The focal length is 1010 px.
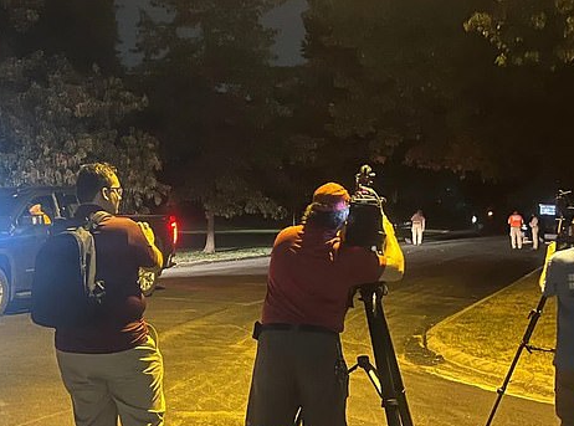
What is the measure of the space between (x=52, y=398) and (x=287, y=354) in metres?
3.97

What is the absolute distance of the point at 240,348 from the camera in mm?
11602

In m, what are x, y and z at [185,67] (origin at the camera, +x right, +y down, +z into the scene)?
(-3.56, -5.09, 35.09)

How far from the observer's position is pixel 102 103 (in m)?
24.5

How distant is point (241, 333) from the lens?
42.1ft

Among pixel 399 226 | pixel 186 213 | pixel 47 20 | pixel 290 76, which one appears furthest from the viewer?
pixel 399 226

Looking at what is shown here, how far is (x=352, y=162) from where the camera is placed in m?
54.1

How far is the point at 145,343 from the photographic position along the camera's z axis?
5226mm

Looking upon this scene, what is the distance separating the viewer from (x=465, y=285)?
2074cm

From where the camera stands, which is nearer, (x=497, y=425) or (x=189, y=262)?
(x=497, y=425)

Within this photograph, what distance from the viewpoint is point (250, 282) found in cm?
2064

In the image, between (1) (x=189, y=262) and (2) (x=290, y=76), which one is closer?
(1) (x=189, y=262)

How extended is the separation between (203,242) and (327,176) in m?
9.32

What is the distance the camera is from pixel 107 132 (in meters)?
25.3

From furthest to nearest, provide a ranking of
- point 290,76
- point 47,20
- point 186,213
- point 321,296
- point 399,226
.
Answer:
1. point 399,226
2. point 186,213
3. point 290,76
4. point 47,20
5. point 321,296

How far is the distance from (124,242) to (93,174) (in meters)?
0.42

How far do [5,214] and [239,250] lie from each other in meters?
22.7

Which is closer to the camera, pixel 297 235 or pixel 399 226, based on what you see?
pixel 297 235

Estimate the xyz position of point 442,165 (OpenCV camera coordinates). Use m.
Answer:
(4.95, -1.51, 32.79)

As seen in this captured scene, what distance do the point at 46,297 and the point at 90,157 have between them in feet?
65.2

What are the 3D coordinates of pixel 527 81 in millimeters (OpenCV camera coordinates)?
(5004, -2756, 21630)

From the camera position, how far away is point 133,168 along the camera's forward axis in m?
26.9

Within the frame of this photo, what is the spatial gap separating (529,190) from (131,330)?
59.9 metres
